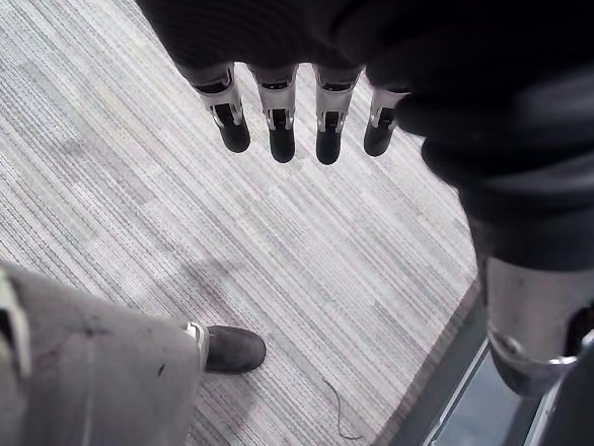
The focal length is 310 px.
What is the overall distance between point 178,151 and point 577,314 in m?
0.64

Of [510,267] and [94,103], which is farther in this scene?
[94,103]

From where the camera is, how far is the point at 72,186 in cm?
55.1

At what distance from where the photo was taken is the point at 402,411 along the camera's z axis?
1.777 feet

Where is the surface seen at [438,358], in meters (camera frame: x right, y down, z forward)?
(0.282, 0.269, 0.593)

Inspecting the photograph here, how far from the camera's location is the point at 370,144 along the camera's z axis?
17.2 centimetres

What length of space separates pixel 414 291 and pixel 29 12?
93.9cm

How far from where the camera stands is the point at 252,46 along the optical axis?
0.277 ft

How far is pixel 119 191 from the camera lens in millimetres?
566

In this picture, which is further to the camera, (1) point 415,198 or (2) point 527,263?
(1) point 415,198

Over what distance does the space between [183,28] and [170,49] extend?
1.4 centimetres

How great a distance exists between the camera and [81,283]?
1.671 ft

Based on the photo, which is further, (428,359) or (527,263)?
(428,359)

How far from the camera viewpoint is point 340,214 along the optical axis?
0.65 metres

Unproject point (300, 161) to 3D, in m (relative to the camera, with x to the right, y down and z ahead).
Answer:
(0.010, -0.132, 0.671)

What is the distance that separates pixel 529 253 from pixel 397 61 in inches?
1.93

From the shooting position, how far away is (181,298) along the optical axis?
534mm

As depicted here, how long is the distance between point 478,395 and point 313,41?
1.809 feet

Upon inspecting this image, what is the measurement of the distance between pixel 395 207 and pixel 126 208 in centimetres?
53.5

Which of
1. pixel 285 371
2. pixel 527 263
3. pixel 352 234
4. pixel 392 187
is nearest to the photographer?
pixel 527 263

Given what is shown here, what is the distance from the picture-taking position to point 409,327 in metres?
0.60

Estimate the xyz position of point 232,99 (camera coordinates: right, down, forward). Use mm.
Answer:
(-27, -53, 138)

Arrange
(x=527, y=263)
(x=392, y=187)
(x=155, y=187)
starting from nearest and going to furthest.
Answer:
(x=527, y=263) → (x=155, y=187) → (x=392, y=187)
